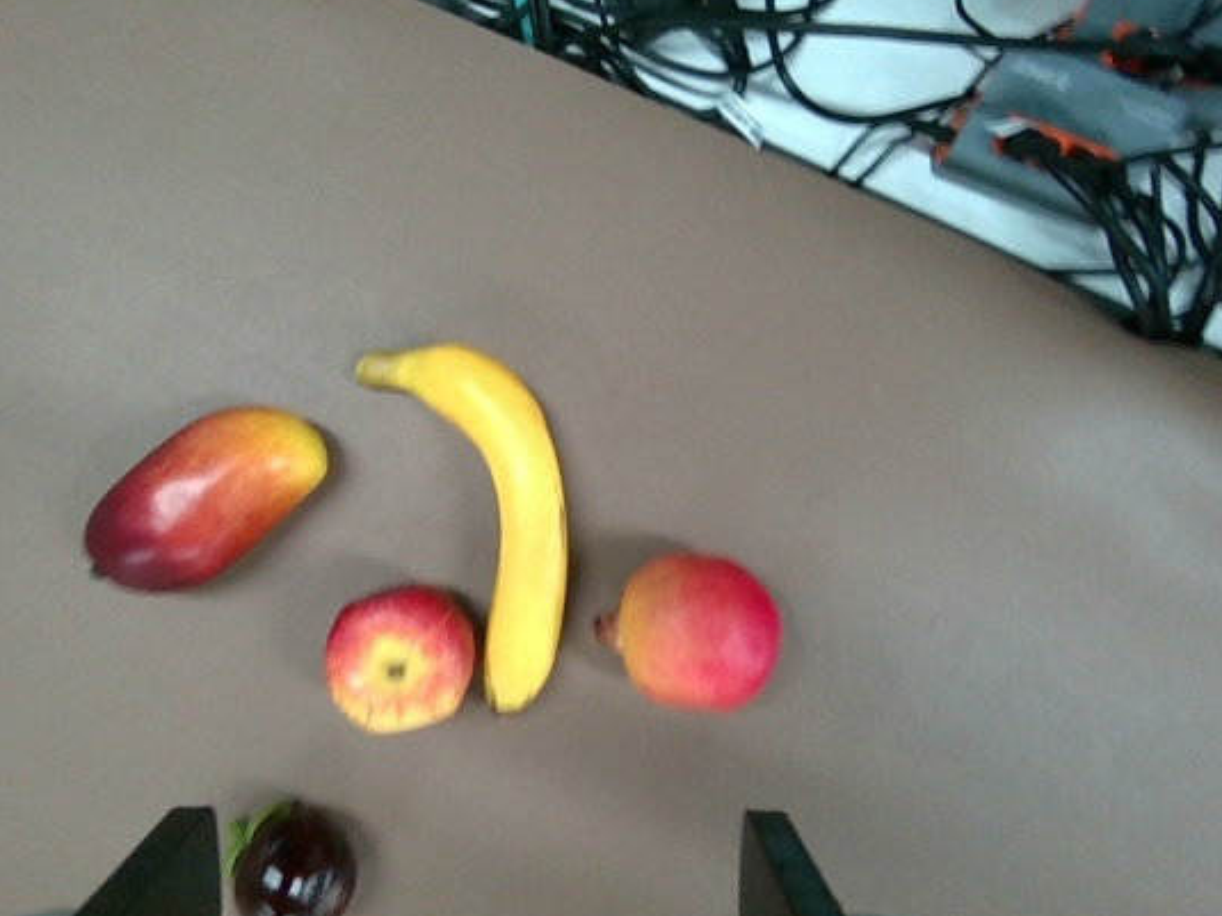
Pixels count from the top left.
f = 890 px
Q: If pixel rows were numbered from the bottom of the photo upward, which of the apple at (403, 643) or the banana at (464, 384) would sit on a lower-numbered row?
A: the apple
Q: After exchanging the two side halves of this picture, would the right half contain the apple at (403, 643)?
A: yes
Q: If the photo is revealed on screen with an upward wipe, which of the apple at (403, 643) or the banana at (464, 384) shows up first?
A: the apple
